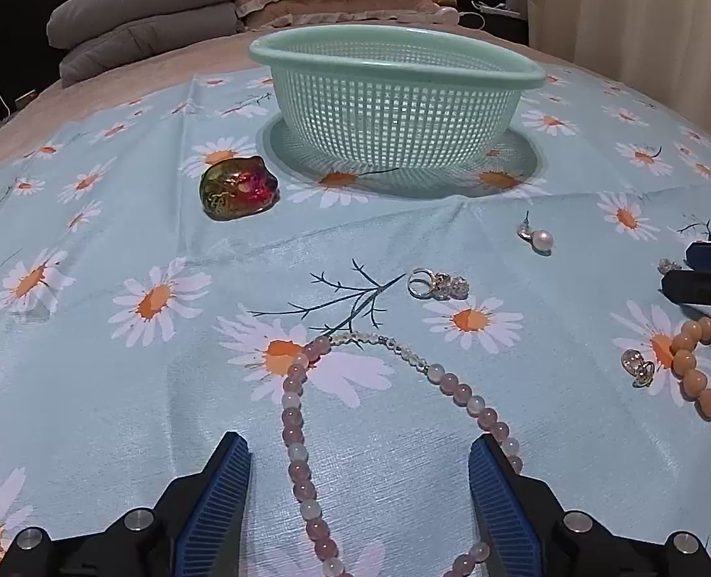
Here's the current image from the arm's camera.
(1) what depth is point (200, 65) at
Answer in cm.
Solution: Roughly 63.1 cm.
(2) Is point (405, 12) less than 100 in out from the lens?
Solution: Yes.
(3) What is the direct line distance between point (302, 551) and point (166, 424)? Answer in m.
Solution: Roughly 0.063 m.
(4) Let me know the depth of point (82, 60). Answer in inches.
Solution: Roughly 35.1 in.
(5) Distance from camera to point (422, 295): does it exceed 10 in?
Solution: No.
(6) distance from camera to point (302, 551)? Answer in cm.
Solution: Roughly 9.6 cm.
